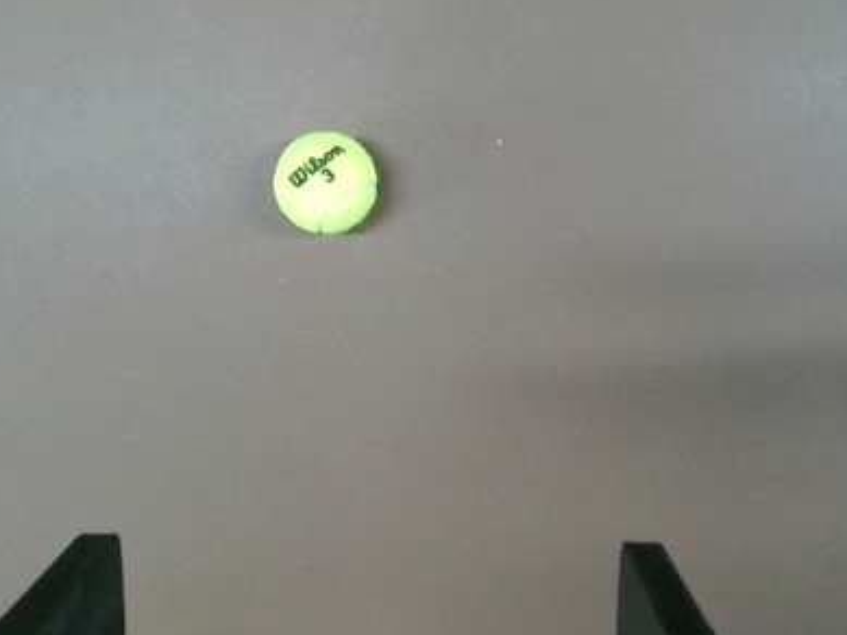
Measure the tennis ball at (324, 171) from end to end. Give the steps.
Actual size ~ 6.7 cm
Edge pixels: (324, 131), (324, 233)
Size in the image = 233 - 131 = 102 px
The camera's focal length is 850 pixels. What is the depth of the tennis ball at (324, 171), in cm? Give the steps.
Depth = focal length * actual size / size in the image = 850 * 6.7 / 102 = 55.8 cm
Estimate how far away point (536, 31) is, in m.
0.591
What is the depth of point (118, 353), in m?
0.619
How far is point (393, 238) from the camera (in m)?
0.607
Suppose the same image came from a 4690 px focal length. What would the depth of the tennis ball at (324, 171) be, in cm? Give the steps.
Depth = focal length * actual size / size in the image = 4690 * 6.7 / 102 = 308.1 cm
